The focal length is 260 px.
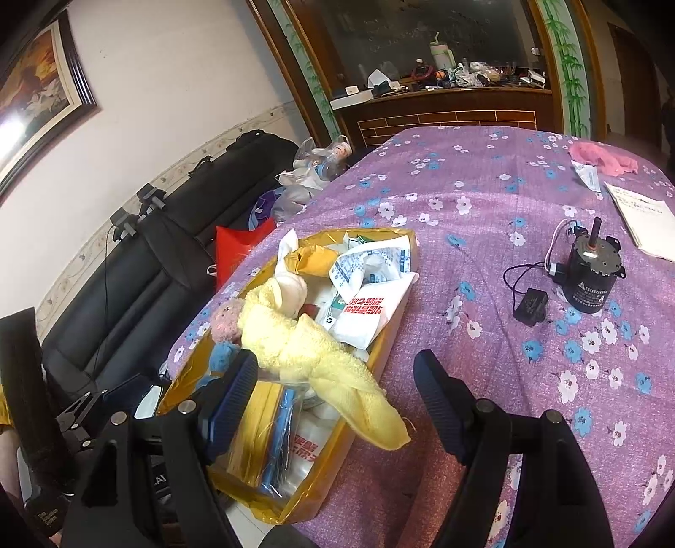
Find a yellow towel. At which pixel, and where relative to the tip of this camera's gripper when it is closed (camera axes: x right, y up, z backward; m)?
(312,349), offset (-0.018, -0.009, -0.047)

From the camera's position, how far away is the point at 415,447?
0.156m

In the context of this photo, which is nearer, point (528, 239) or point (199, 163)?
point (528, 239)

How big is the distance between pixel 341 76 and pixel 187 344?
5.389 feet

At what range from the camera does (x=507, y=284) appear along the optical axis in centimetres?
22.5

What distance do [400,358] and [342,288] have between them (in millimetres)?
82

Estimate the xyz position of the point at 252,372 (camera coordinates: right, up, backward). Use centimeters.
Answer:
(-3.7, -3.9, -10.5)

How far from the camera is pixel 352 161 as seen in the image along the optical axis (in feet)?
4.162

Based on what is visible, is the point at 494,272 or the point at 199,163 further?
the point at 199,163

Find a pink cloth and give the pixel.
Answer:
(603, 160)

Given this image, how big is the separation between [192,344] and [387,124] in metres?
1.374

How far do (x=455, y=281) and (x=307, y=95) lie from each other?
170.2cm

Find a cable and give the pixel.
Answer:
(547, 265)

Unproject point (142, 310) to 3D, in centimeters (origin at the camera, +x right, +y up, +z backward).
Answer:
(-81.5, -11.2, -86.3)

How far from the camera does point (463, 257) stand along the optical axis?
273 mm

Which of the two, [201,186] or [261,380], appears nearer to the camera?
[261,380]

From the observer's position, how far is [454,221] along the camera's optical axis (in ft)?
1.039

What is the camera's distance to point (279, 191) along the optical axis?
1.256 meters

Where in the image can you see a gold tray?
(392, 337)

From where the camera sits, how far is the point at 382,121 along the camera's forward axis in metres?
1.194

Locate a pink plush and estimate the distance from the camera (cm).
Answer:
(225,322), 24.8 cm

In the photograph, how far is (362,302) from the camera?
210mm
